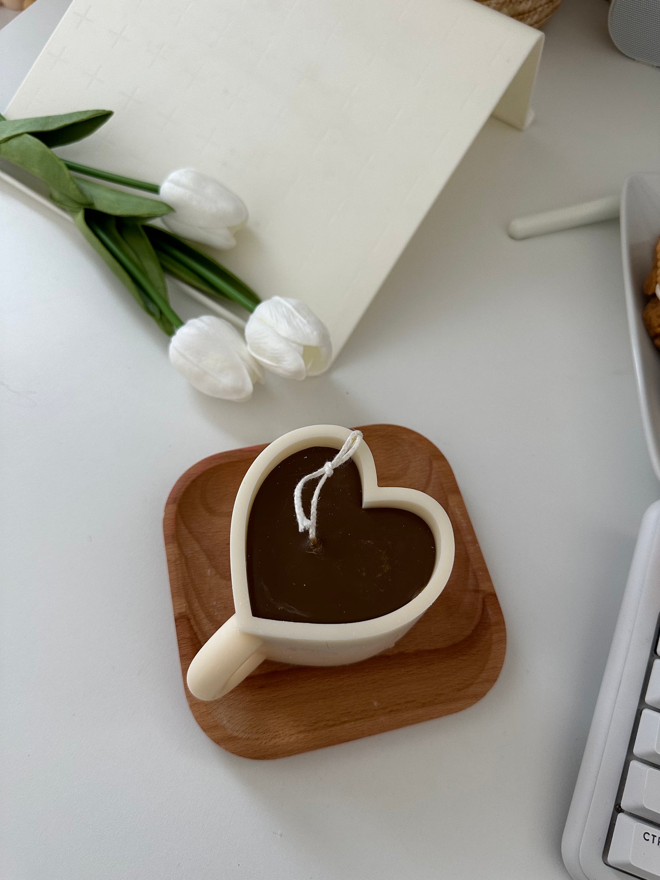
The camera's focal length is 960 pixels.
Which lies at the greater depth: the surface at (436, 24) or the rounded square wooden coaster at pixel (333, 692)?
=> surface at (436, 24)
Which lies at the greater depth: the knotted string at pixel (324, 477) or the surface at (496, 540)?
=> surface at (496, 540)
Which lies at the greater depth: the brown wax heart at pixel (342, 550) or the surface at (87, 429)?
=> surface at (87, 429)
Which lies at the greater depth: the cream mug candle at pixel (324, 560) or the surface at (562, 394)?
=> surface at (562, 394)
